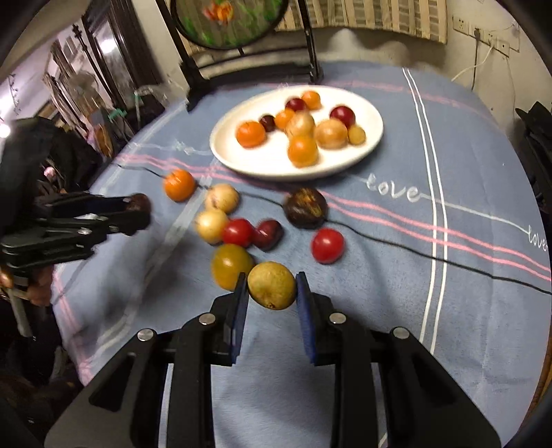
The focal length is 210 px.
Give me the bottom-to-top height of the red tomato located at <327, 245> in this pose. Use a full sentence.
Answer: As it sits, the red tomato located at <327, 245> is 2.1 centimeters tall.
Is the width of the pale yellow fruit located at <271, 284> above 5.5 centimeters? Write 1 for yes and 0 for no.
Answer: 0
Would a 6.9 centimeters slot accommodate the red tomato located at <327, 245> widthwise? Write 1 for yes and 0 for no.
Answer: 1
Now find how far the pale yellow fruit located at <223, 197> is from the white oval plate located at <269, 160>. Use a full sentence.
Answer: The direct distance between the white oval plate located at <269, 160> and the pale yellow fruit located at <223, 197> works out to 8.7 centimeters.
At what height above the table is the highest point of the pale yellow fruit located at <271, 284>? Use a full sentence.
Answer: Measured up from the table, the highest point of the pale yellow fruit located at <271, 284> is at 8.4 centimeters.
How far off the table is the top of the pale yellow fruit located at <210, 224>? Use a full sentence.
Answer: Measured up from the table, the highest point of the pale yellow fruit located at <210, 224> is at 2.8 centimeters.
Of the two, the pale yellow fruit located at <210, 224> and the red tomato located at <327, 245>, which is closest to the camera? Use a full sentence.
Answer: Of the pale yellow fruit located at <210, 224> and the red tomato located at <327, 245>, the one in front from the camera's view is the red tomato.
